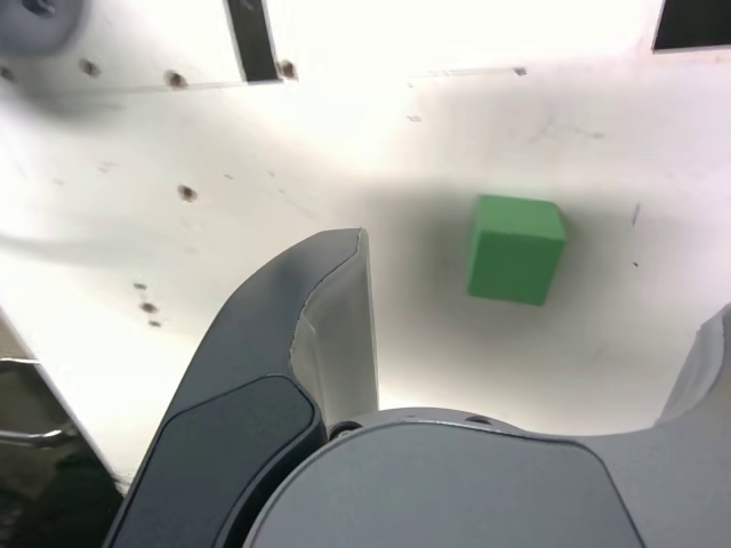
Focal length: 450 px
Q: Compared with the spot at x=438, y=232, is the green cube seen at x=514, y=247 closer to the camera?
A: Yes.
Q: How far is the spot at x=282, y=86 from me, looking through this camera? Round it.
A: Around 23 centimetres.
Q: Let me check the distance from the spot at x=282, y=86 to the spot at x=311, y=35. Round it.
A: Around 3 centimetres.
Q: Please report the distance between the lens and the spot at x=262, y=151. Round it.
A: Around 25 centimetres.
